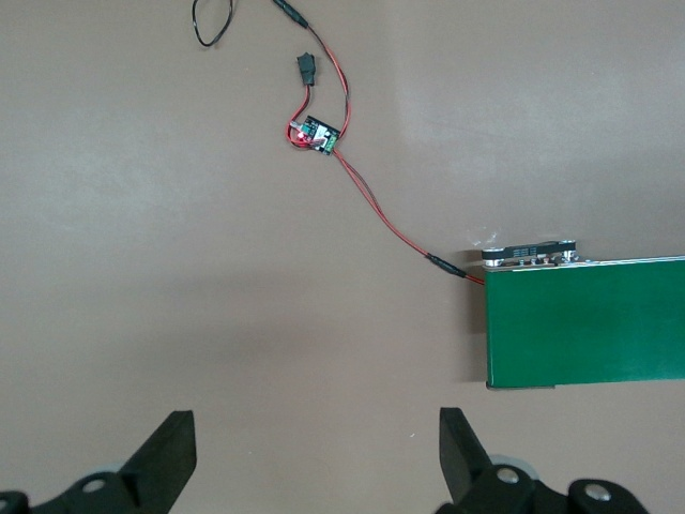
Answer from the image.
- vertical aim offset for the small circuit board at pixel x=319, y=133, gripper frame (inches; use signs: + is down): -7.7
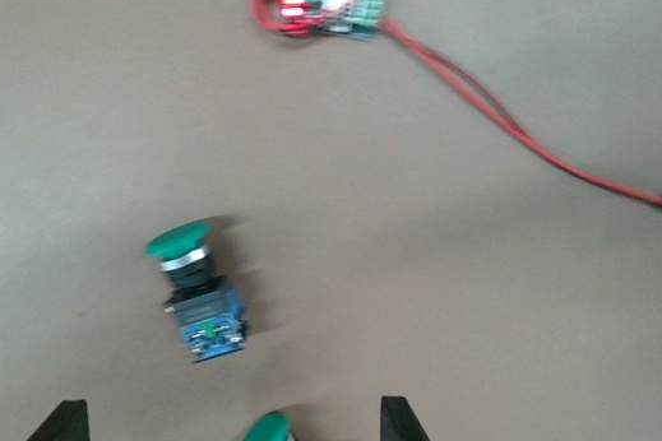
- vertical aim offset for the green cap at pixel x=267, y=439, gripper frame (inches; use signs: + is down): +3.4
